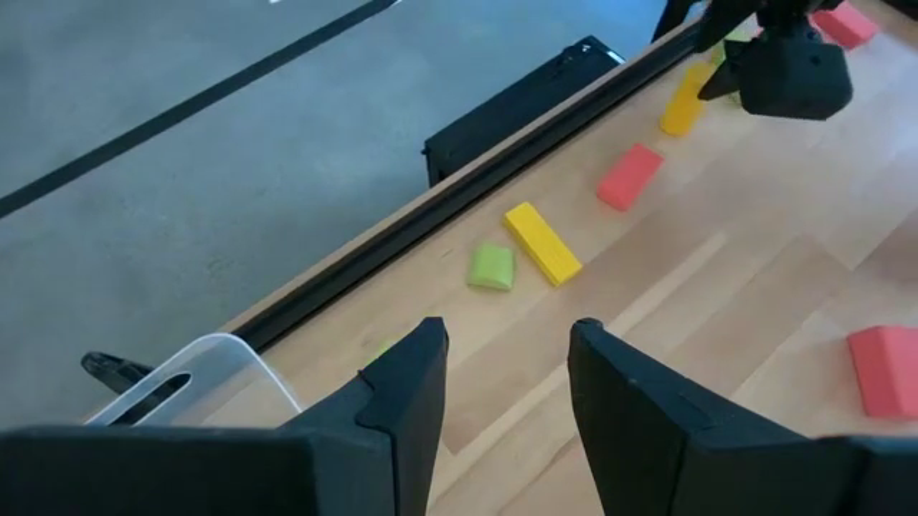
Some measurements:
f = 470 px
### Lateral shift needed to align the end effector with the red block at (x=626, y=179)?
Right: 129 mm

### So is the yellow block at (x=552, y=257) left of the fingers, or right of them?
Right

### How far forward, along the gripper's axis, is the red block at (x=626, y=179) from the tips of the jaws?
Approximately 303 mm

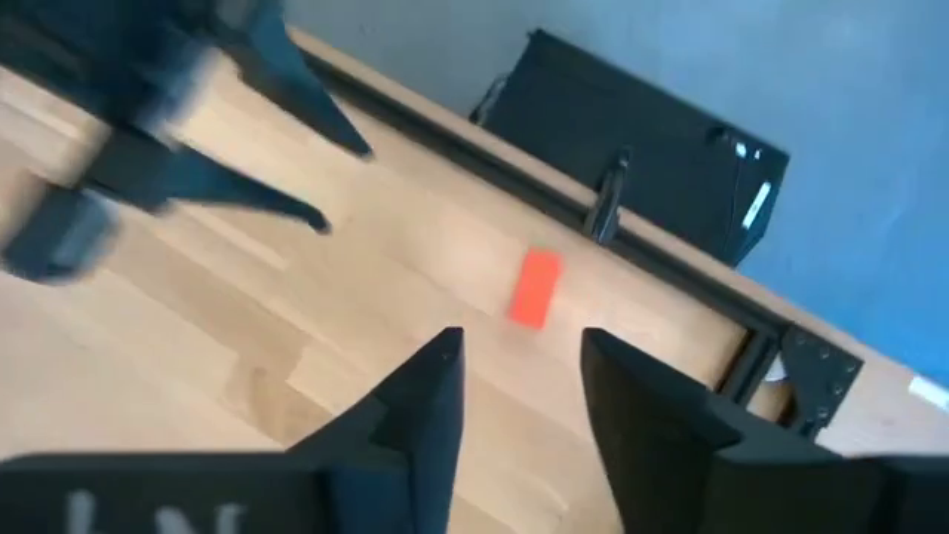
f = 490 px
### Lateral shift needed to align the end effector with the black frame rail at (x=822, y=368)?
Right: 257 mm

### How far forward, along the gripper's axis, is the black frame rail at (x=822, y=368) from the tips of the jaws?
Approximately 220 mm

